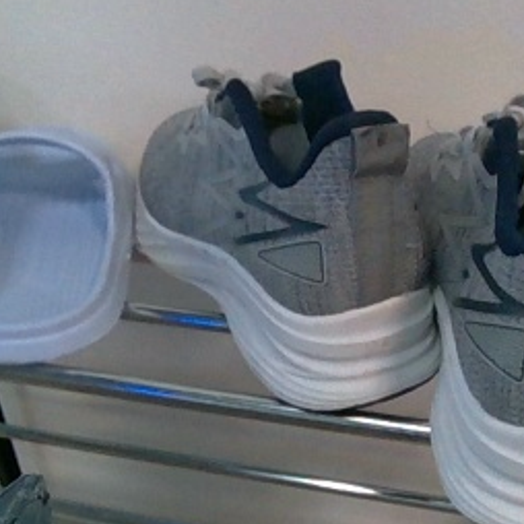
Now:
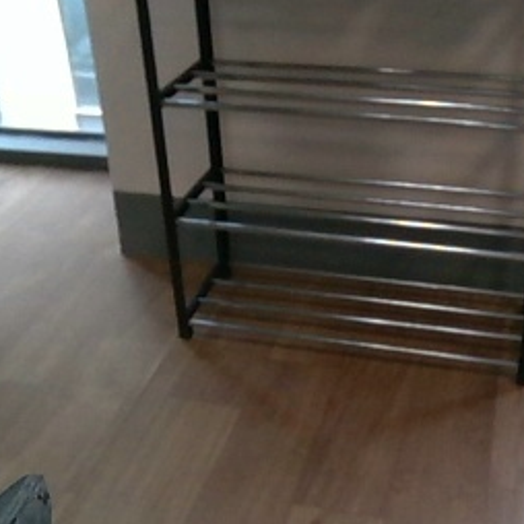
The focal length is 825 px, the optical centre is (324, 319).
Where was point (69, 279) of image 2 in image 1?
hidden
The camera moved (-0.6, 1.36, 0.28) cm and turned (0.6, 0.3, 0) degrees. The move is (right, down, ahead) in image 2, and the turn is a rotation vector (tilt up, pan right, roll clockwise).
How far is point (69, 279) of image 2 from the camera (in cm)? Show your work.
In image 1: hidden, so can't triangulate
Depth by eye ≈ 139.9 cm
